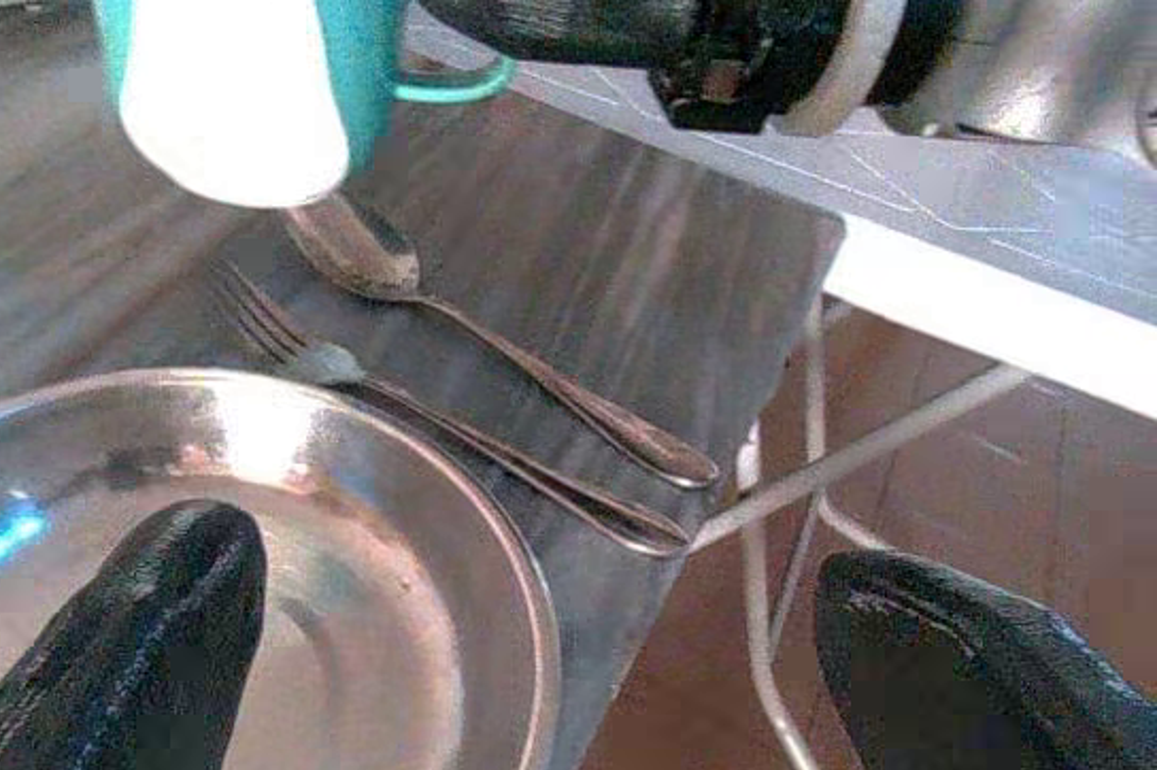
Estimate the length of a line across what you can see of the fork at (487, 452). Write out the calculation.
Actual size ~ 17.3 cm
Edges: (214, 293), (666, 557)
Size in the image = sqrt((666 - 214)**2 + (557 - 293)**2) = 523 px
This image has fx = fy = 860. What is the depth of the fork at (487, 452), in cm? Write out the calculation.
Depth = focal length * actual size / size in the image = 860 * 17.3 / 523 = 28.4 cm
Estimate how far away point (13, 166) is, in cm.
32.6
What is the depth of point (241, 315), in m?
0.285
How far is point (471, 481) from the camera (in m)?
0.222
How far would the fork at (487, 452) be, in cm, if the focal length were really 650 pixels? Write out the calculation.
Depth = focal length * actual size / size in the image = 650 * 17.3 / 523 = 21.5 cm
